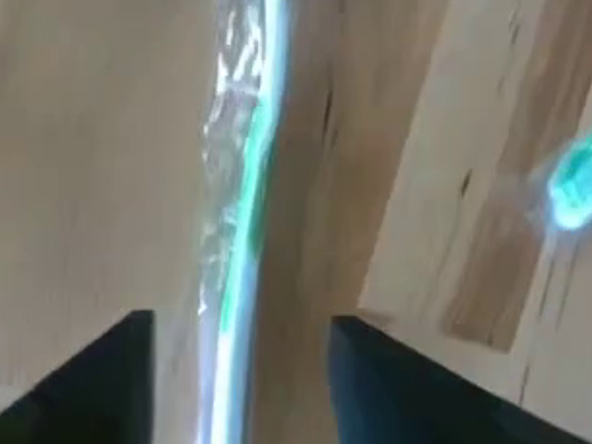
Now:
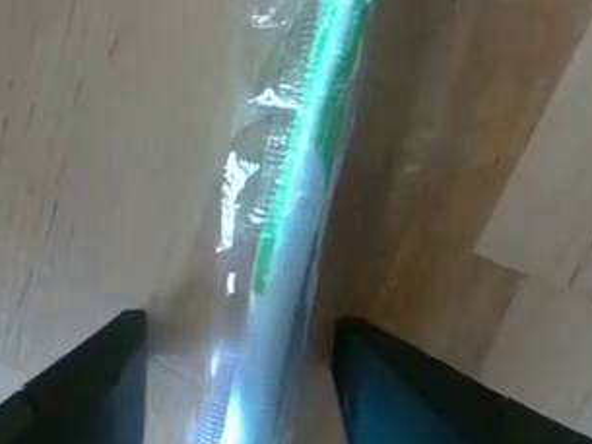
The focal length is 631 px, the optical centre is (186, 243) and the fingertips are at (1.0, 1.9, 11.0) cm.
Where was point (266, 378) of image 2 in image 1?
[235, 391]
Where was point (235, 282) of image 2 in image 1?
[210, 327]
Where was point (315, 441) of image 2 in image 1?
[272, 441]
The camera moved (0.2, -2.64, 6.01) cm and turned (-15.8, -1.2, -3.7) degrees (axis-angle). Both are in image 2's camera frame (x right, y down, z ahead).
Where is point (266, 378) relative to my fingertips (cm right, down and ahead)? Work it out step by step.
Same point in image 1: (235, 391)
Lens distortion: small
Without the rotation = (235, 391) rotated by (15.8, 1.2, 3.7) degrees = (243, 218)
Disparity in y = 218 - 378 = -160 px
Pixels from centre = 218 - 243 = -25 px
Depth = (focal length * move down - pixels from centre * move ahead) / disparity = (631 * (-2.64) - (-25) * 6.01) / (-160) = (-1665.84 - (-150.25)) / (-160) = -1515.59 / (-160) = 9.5 cm
Right of the camera = (x - centre x) * depth / focal length = (266 - 186) * 9.5 / 631 = 1.2 cm
Down from the camera = (y - centre y) * depth / focal length = (378 - 243) * 9.5 / 631 = 2.0 cm
Offset = (right, down, depth) - fingertips = (1.2, 2.0, 9.5) - (1.0, 1.9, 11.0) = (0.2, 0.1, -1.5) cm
If I closed now, would that point be between the fingertips? yes
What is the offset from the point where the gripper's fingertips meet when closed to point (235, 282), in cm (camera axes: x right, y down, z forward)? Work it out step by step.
Same point in image 1: (210, 327)
Lens distortion: small
Without the rotation = (210, 327) rotated by (15.8, 1.2, 3.7) degrees = (224, 154)
Disparity in y = 154 - 282 = -128 px
Pixels from centre = 154 - 243 = -89 px
Depth = (focal length * move down - pixels from centre * move ahead) / disparity = (631 * (-2.64) - (-89) * 6.01) / (-128) = (-1665.84 - (-534.89)) / (-128) = -1130.95 / (-128) = 8.8 cm
Right of the camera = (x - centre x) * depth / focal length = (235 - 186) * 8.8 / 631 = 0.7 cm
Down from the camera = (y - centre y) * depth / focal length = (282 - 243) * 8.8 / 631 = 0.5 cm
Offset = (right, down, depth) - fingertips = (0.7, 0.5, 8.8) - (1.0, 1.9, 11.0) = (-0.3, -1.4, -2.2) cm
If I closed now, would that point be between the fingertips? no
